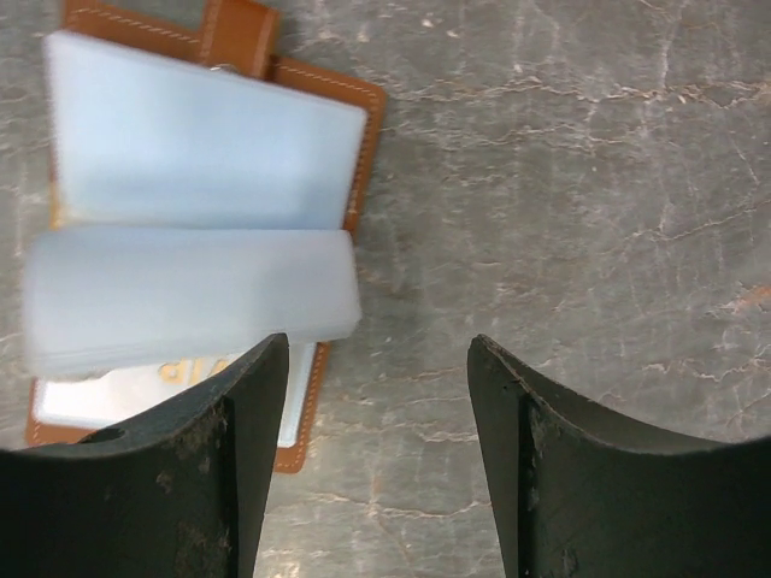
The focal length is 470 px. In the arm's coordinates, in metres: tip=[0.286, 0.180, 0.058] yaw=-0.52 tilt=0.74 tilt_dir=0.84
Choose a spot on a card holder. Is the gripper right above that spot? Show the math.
Card holder: at (236, 35)
Where the gripper would land: (355, 315)
Error right in the picture ≈ -0.040 m
Error up in the picture ≈ 0.098 m
Picture right, in the arm's axes = (cos(yaw), sin(yaw)) = (cos(-0.52), sin(-0.52)) = (0.868, -0.497)
Picture up, in the arm's axes = (-sin(yaw), cos(yaw)) = (0.497, 0.868)
Move = error right × picture right + error up × picture up = -0.040 × (0.868, -0.497) + 0.098 × (0.497, 0.868) = (0.014, 0.105) m
Target = tip + move = (0.286, 0.180) + (0.014, 0.105) = (0.300, 0.285) m
Distance to move = √(0.014² + 0.105²) = 0.106 m
Lined up (within 0.02 m)? 0.106 ≥ 0.02, so no
